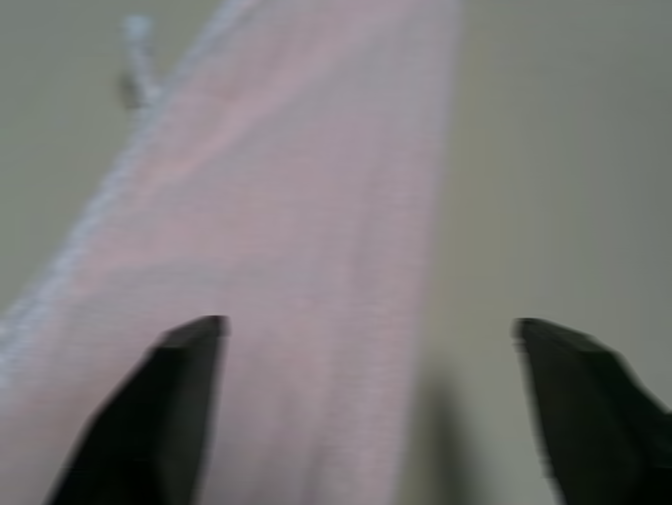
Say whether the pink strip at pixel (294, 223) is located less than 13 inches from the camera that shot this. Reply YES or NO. YES
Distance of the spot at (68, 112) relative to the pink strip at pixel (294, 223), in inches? 4.3
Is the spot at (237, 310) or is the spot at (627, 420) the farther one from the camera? spot at (237, 310)
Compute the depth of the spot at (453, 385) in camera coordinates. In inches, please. 6.2
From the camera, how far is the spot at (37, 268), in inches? 6.5
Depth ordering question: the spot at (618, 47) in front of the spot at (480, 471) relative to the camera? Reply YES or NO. NO
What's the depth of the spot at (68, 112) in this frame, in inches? 8.2
